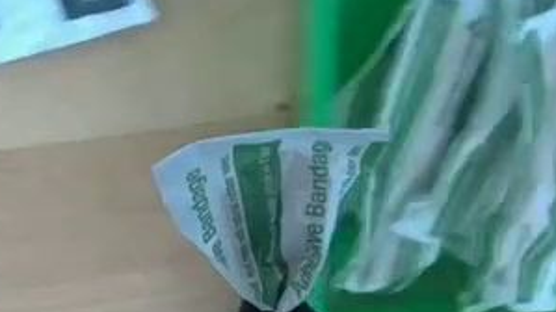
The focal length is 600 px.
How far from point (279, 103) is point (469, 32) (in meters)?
0.056

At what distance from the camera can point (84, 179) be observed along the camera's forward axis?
17.8 centimetres

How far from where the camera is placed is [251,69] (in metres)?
0.180

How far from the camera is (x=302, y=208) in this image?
109mm

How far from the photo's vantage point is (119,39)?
168 mm

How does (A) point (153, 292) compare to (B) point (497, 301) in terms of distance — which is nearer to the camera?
(B) point (497, 301)

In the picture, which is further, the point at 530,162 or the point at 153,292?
the point at 153,292

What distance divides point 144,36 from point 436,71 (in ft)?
0.257

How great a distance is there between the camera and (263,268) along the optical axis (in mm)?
104

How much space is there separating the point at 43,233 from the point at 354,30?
0.368 ft

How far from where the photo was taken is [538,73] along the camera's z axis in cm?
15.5

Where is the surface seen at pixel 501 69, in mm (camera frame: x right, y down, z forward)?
(53, -20, 153)

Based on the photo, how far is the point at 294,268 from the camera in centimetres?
10.5

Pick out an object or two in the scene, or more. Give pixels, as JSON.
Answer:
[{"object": "crumpled bandage packet", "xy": [270, 210]}]

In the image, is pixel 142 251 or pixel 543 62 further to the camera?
pixel 142 251

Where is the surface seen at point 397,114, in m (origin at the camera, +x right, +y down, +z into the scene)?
(0.030, -0.010, 0.161)

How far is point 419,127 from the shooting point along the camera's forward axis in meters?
0.160
